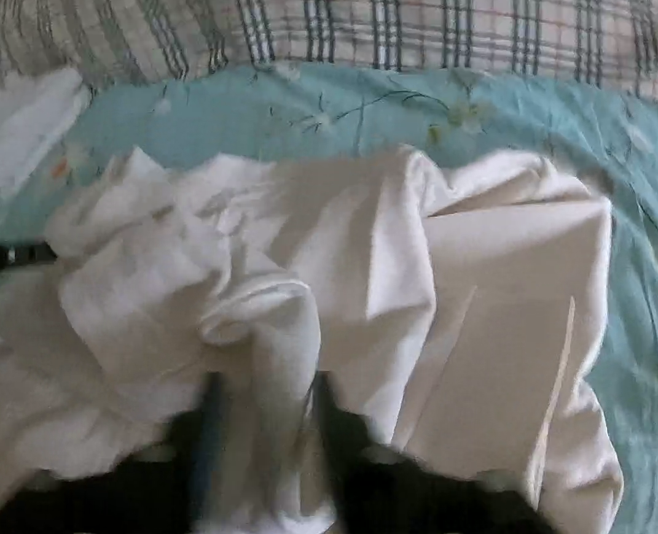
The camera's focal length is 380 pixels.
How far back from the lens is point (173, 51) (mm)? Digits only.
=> 418
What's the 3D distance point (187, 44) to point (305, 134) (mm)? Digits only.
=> 218
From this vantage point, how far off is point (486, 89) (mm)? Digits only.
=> 333
